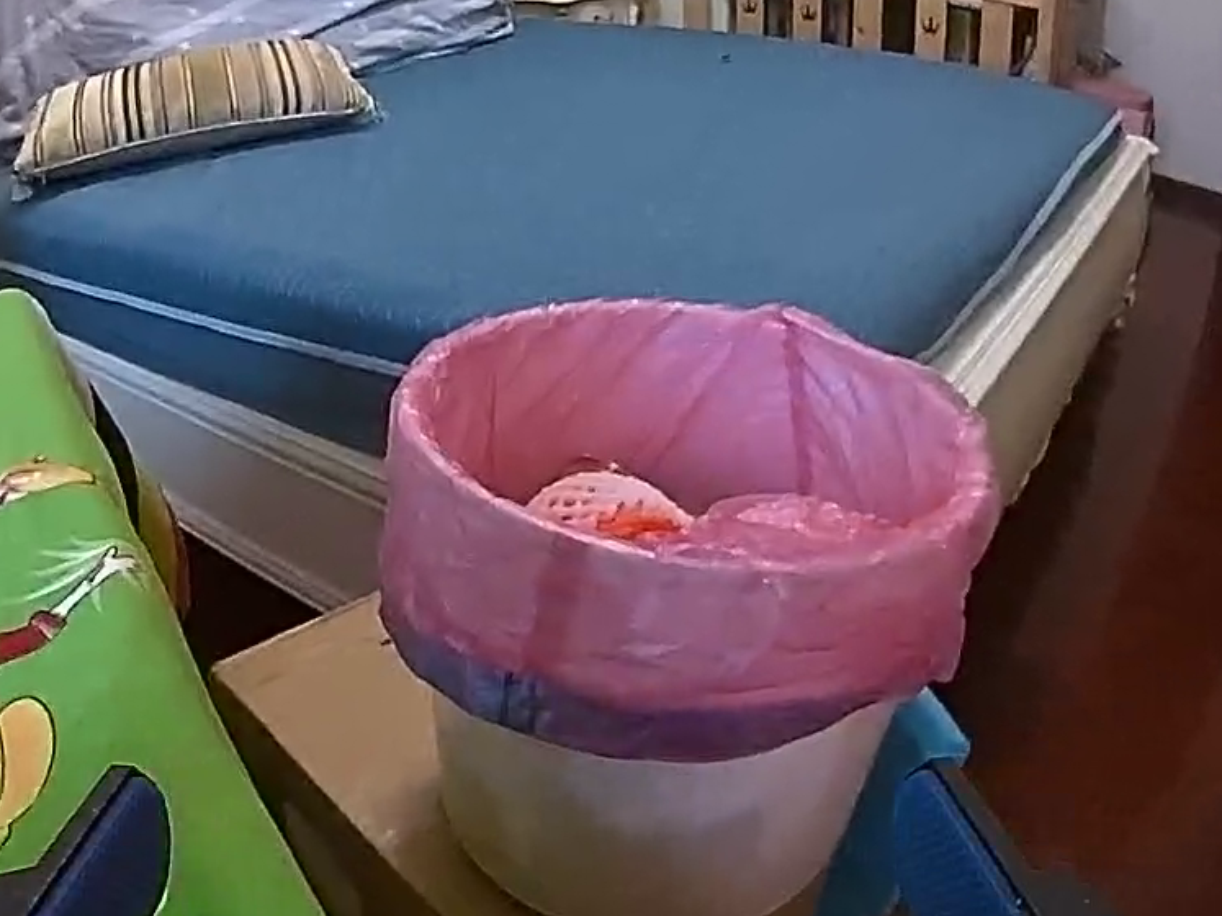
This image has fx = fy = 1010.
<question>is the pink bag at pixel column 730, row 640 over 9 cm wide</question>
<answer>yep</answer>
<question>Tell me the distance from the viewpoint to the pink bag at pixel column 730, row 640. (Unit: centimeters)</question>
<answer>It's about 28.9 cm away.</answer>
